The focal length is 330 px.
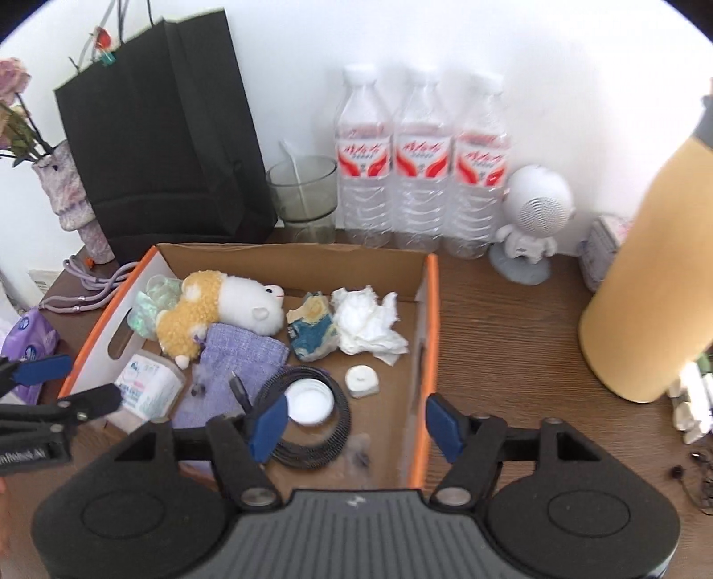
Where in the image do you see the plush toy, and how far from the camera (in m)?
(214, 307), 0.309 m

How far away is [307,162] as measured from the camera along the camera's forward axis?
1.237ft

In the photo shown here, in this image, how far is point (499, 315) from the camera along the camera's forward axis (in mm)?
336

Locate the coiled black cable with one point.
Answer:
[310,454]

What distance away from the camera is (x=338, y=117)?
29.8 centimetres

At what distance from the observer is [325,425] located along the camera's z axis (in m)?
0.270

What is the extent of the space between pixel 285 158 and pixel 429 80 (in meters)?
0.210

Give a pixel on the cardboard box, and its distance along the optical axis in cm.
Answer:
(426, 311), 26.8 cm

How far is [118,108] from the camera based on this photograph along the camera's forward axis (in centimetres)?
23.8

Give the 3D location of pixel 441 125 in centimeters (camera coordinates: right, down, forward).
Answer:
(8.3, -19.3, 28.0)

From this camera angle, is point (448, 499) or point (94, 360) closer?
point (448, 499)

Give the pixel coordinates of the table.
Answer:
(513,338)

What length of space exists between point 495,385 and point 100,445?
1.356 feet

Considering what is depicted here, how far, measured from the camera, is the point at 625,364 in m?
0.239

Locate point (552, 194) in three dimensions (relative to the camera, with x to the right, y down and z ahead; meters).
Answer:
(0.202, -0.131, 0.283)

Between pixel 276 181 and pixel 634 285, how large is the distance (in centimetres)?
39.9

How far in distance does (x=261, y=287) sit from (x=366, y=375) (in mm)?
134

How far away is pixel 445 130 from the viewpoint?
283mm

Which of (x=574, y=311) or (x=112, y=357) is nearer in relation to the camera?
(x=112, y=357)

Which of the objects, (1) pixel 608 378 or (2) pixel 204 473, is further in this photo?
(1) pixel 608 378

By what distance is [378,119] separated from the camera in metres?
0.289
